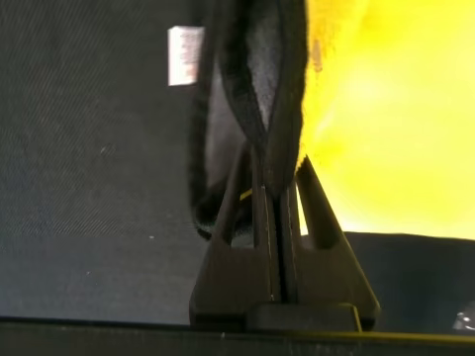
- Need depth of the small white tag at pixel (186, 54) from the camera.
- I'd say 16.2 centimetres.
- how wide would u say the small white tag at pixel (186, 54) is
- Somewhere near 1.6 centimetres.
